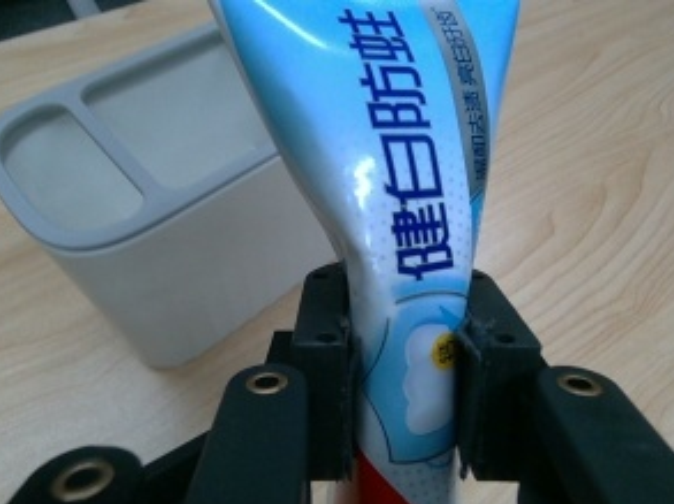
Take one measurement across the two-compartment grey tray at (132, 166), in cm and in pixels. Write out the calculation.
Real size ≈ 12.1 cm
Edge pixels: (87, 76), (223, 335)
Size in pixels = √((223 - 87)² + (335 - 76)²) = 293 px
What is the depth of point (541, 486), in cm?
7.2
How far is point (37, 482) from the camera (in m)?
0.057
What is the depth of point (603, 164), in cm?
34.2
